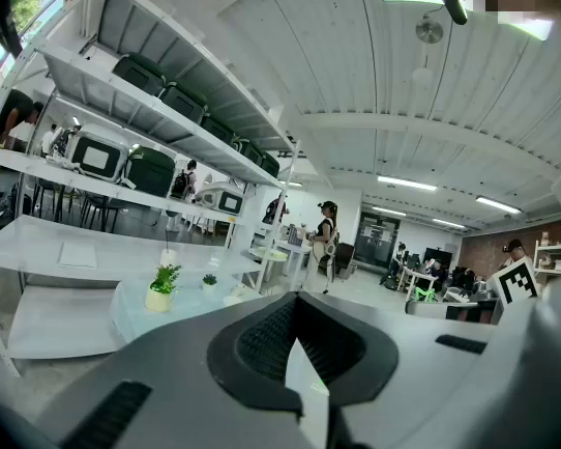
Next: pixel 279,204 or pixel 415,217, which is closer to the camera?
=> It looks like pixel 279,204 is nearer.
In this picture, how far from the camera is pixel 290,89? I need it in feet.
=> Somewhere near 6.0 ft.
Which object has the greater depth, pixel 335,127 or pixel 435,223?
=> Pixel 435,223 lies farther out.
dist pixel 290,89 to pixel 413,272? I need it in feet.
=> Looks like 15.4 ft.
When you look at this picture and think about how far things are from the camera, which would you say is nearer, pixel 359,196 or pixel 413,272?
=> The nearer one is pixel 413,272.
Could you work out the distance between pixel 359,196 and pixel 415,217? I need it in feet.
=> Looks like 7.3 ft.
